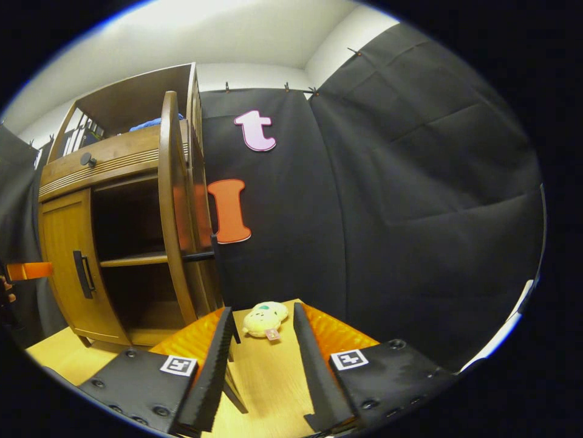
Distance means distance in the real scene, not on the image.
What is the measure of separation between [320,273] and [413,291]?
0.511 metres

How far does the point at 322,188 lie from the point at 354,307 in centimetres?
77.2

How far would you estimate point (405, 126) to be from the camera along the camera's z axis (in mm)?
630

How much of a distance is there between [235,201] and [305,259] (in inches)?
19.24

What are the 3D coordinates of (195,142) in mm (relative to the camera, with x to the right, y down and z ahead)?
(-294, -280, 520)

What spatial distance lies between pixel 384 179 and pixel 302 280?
69.9cm

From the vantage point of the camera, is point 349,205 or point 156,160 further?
point 349,205

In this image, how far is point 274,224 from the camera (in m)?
0.967

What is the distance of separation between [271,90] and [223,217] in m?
1.039

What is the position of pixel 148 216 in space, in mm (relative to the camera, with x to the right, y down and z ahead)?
(-594, -14, 658)

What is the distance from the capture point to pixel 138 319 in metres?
0.448

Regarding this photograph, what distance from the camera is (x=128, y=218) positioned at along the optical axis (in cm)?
62.5

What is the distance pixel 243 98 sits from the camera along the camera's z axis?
990 millimetres

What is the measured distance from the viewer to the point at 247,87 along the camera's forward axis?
1.053 meters

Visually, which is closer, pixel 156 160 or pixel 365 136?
pixel 156 160

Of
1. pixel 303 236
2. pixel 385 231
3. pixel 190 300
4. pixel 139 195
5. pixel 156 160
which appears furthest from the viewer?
pixel 303 236

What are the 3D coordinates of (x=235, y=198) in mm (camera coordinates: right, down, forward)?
(-270, -115, 922)

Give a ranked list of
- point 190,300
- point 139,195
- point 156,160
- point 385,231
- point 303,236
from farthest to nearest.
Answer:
1. point 303,236
2. point 385,231
3. point 139,195
4. point 156,160
5. point 190,300

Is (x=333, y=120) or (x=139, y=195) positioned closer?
(x=139, y=195)

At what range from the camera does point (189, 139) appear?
0.423 metres

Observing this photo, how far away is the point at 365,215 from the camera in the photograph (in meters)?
0.920

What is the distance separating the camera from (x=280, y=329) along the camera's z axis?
64.0cm

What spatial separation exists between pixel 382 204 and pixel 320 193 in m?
0.351
